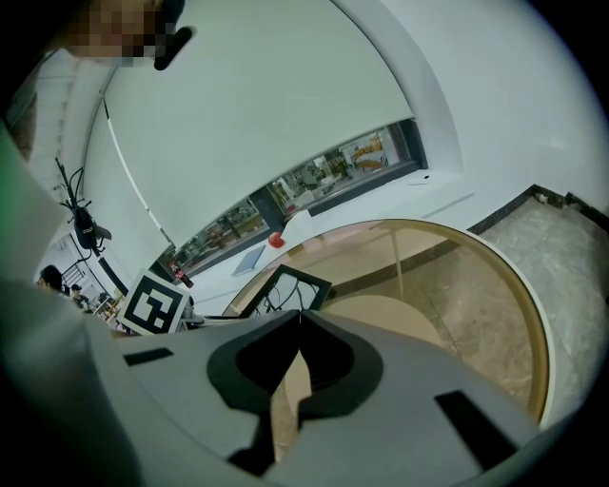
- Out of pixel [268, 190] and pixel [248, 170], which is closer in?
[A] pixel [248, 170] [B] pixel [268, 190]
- [A] pixel [248, 170]
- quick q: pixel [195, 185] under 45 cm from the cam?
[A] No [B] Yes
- [A] No
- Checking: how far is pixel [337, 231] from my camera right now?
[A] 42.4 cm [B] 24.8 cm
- [A] 42.4 cm
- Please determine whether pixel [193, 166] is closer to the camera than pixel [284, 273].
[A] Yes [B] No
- [B] No
